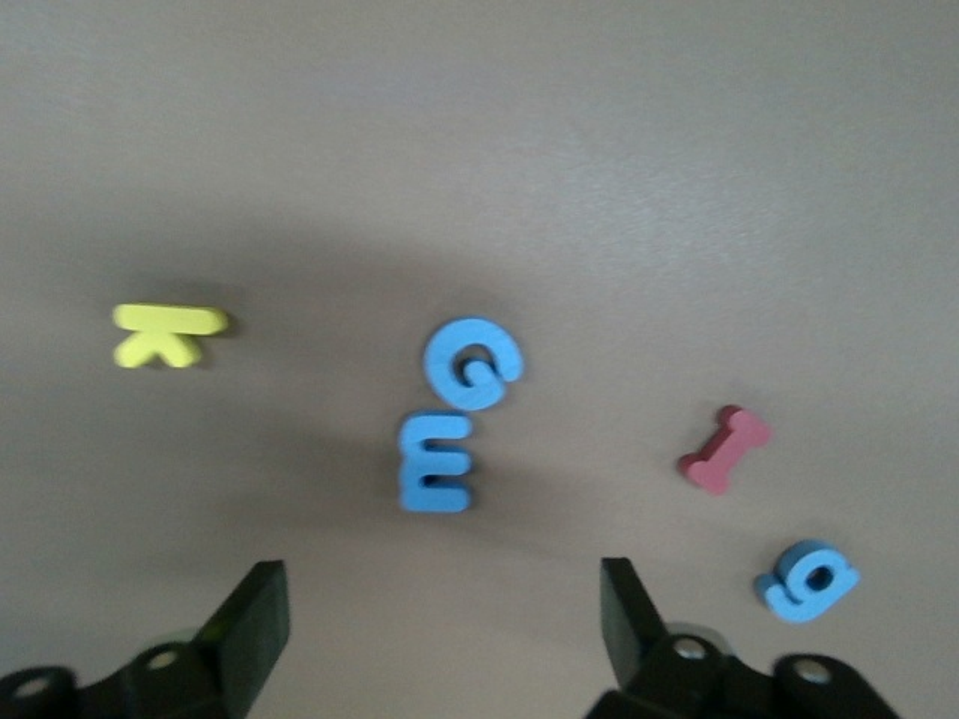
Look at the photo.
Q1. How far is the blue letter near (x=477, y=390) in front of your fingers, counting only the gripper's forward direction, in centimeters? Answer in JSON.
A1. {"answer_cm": 4.3}

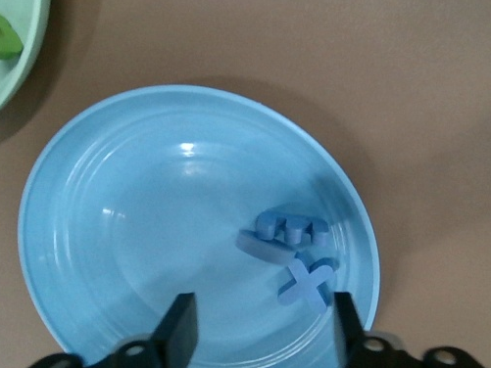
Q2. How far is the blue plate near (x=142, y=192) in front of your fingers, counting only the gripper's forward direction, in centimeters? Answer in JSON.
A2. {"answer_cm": 6.1}

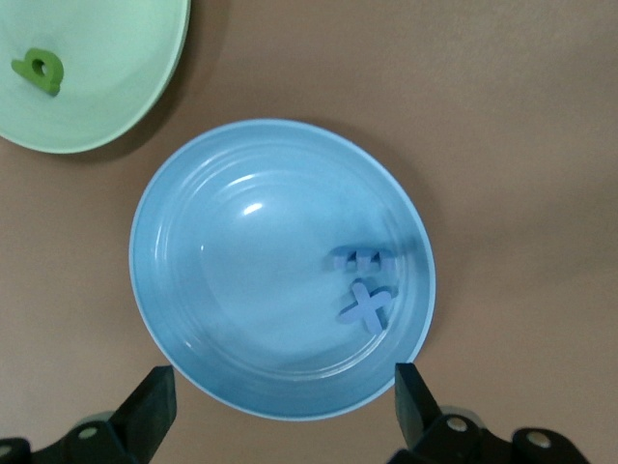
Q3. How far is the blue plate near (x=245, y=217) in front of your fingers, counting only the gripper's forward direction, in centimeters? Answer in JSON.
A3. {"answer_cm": 9.6}

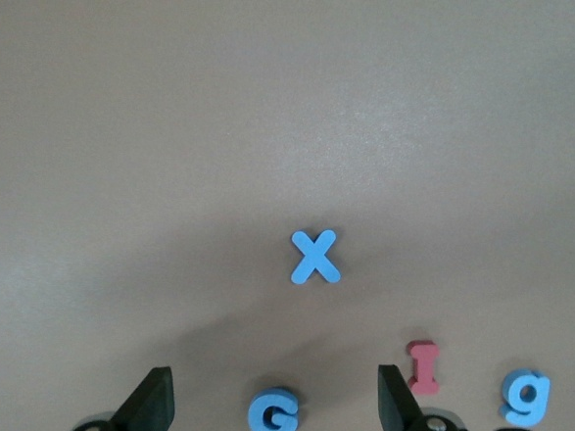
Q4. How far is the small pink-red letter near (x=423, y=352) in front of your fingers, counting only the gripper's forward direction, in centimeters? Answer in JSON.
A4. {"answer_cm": 5.8}

